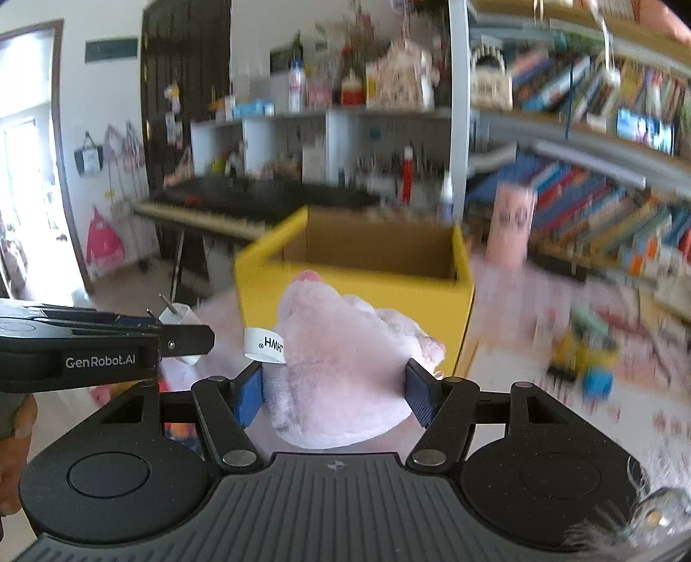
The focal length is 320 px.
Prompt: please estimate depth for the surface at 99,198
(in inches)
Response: about 73.0 inches

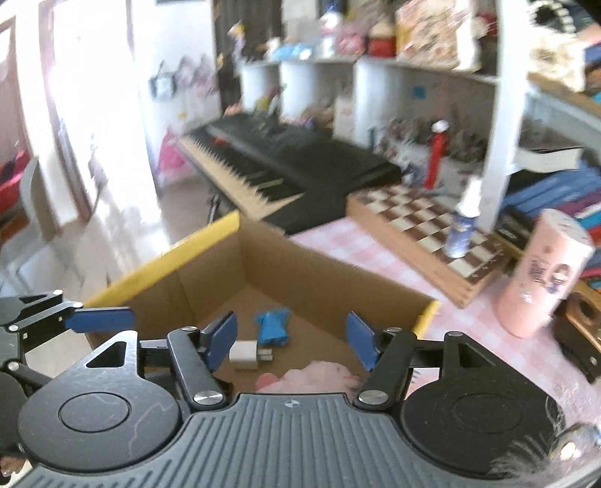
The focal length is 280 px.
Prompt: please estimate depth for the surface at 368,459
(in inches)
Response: about 1.5 inches

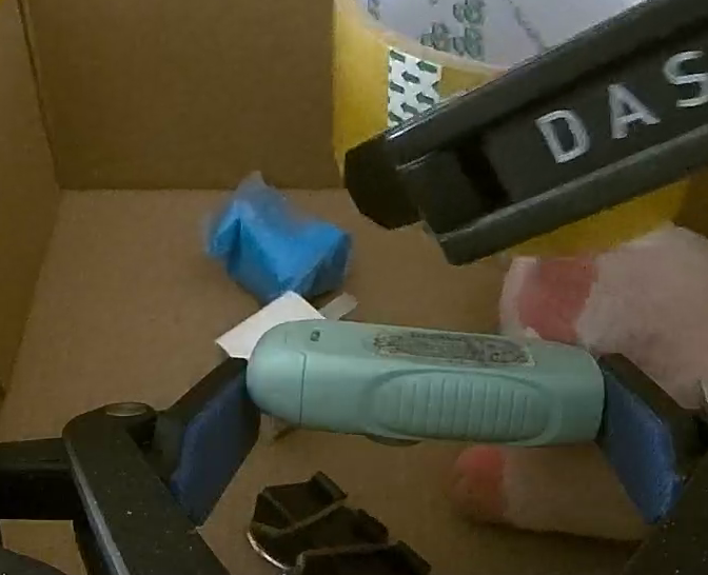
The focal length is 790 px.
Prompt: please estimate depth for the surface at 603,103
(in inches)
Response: about 3.0 inches

